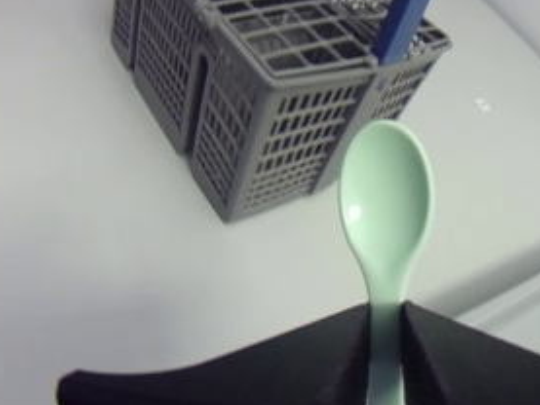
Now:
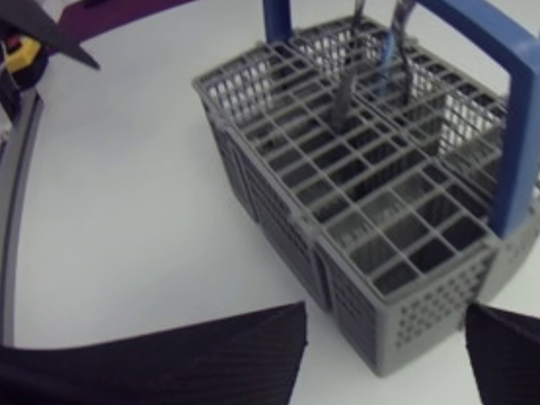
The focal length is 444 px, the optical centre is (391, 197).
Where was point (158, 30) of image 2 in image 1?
out of view
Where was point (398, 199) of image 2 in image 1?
[294, 15]
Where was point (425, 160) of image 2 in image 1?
[320, 0]
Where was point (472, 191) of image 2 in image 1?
[358, 28]
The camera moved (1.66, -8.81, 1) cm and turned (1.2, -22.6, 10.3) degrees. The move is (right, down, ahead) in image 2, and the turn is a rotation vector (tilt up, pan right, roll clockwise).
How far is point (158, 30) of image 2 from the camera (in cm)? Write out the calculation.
Same point in image 1: out of view, so can't triangulate
Depth: about 57.5 cm
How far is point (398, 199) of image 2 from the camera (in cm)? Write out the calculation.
Same point in image 1: (294, 15)
Lens distortion: too large to triangulate
Depth: about 21.2 cm
